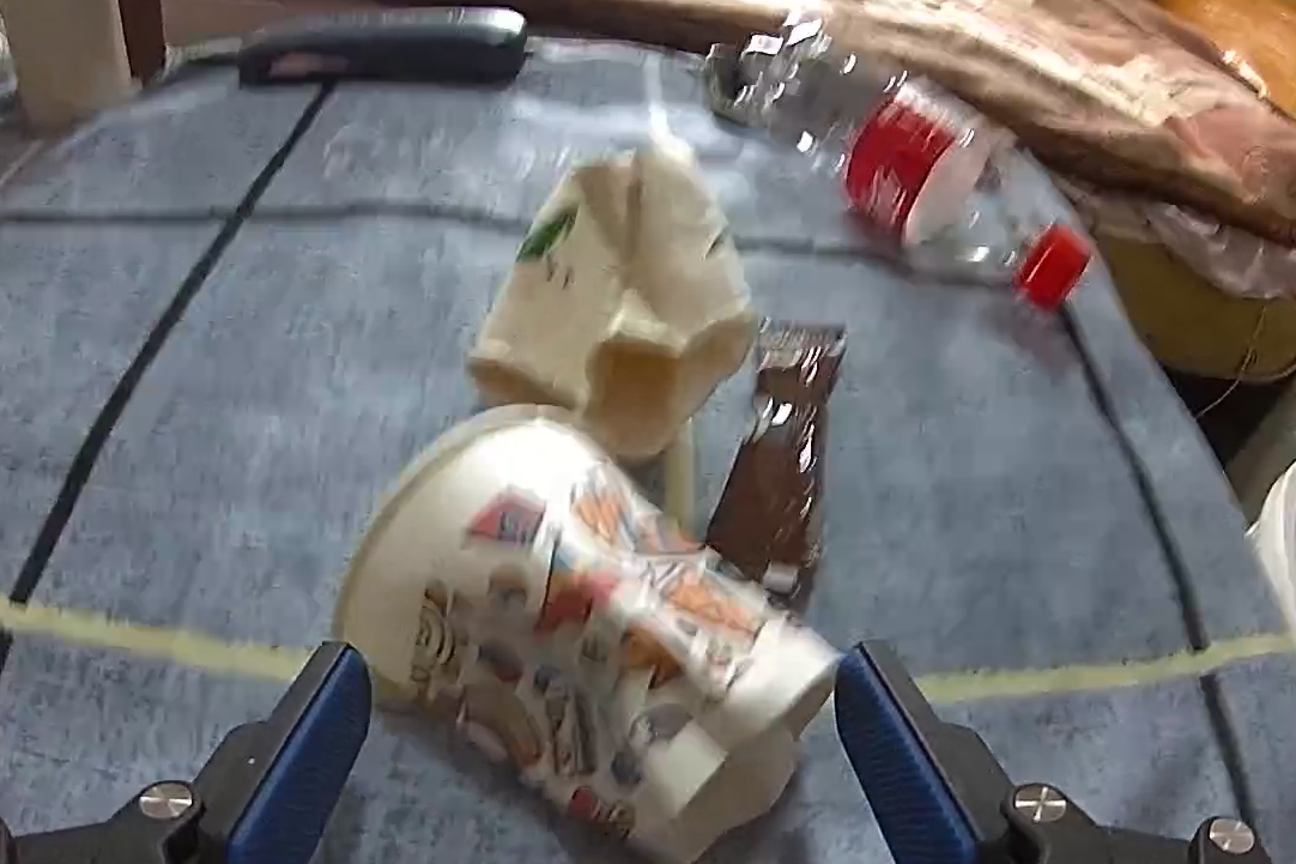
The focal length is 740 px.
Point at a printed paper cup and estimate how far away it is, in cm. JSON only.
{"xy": [520, 594], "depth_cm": 11.7}
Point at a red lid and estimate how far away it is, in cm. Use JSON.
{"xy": [1059, 254], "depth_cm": 21.7}
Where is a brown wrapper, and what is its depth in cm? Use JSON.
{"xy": [765, 525], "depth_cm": 16.6}
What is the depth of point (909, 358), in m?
0.216
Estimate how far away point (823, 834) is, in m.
0.123
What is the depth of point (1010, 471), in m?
0.191
